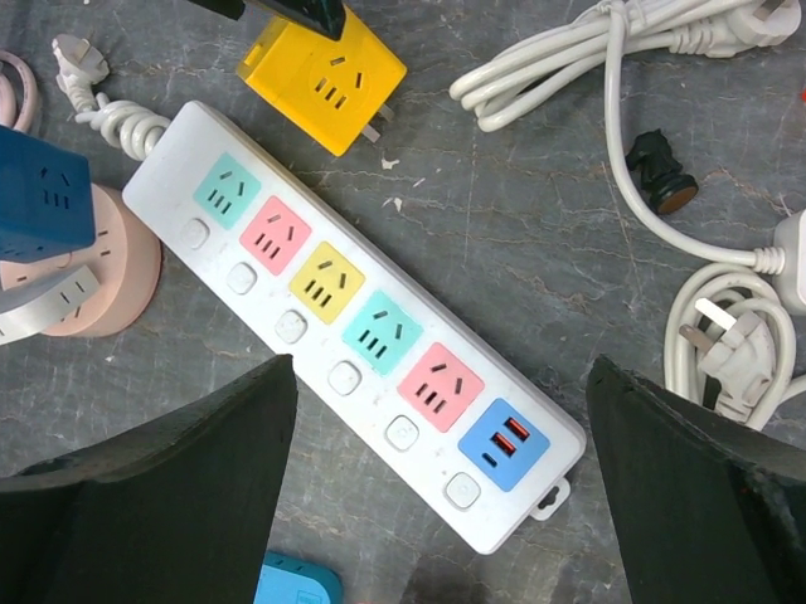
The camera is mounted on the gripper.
Input: Would the white plug at (x=737, y=361) remain out ahead of the end effector after it moves 12 centimetres forward?
Output: no
Input: sideways offset the white plug at (x=737, y=361) vs gripper
Roughly is fine. Don't use digits.
Output: right: thirteen centimetres
Input: Would a 7 centimetres advance of the TCP along its approach vector fall short of the blue cube at (x=3, y=185)?
Output: yes
Input: How far apart sideways are the gripper tips and the blue cube at (x=3, y=185), and in what direction? Roughly is fine. Don't use digits.
Output: left: twenty-three centimetres
